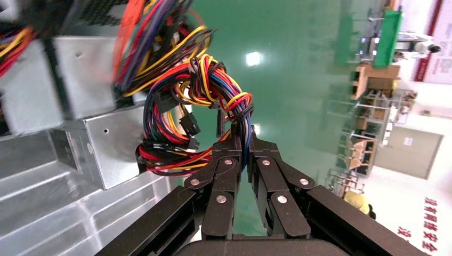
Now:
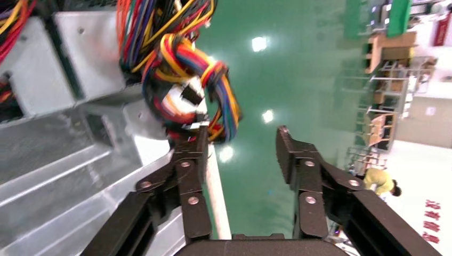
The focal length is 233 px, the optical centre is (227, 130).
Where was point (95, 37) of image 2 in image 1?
[91, 60]
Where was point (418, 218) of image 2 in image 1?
hidden
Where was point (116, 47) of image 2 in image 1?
[111, 72]
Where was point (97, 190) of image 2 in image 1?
[72, 199]
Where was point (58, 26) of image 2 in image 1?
[57, 49]
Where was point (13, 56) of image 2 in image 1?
[8, 76]
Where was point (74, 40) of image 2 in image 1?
[71, 62]
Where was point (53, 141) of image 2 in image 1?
[33, 147]
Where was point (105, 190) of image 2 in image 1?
[81, 200]
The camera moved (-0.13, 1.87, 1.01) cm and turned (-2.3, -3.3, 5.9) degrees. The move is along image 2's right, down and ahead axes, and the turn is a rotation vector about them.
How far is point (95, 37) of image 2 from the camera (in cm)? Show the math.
Same point in image 1: (91, 60)
Lens distortion: small
Without the rotation = (91, 60) rotated by (2.3, 3.3, -5.9) degrees = (100, 66)
Parallax in y = 66 − 37 = 29 px
Pixels from centre = 66 − 130 = -64 px
Depth = (focal length × move down − pixels from centre × move ahead) / parallax = (233 × 1.87 − (-64) × 1.01) / 29 = (435.71 − (-64.64)) / 29 = 500.35 / 29 = 17.3 cm
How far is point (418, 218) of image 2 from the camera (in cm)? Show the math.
Same point in image 1: hidden, so can't triangulate
Depth ≈ 482.8 cm
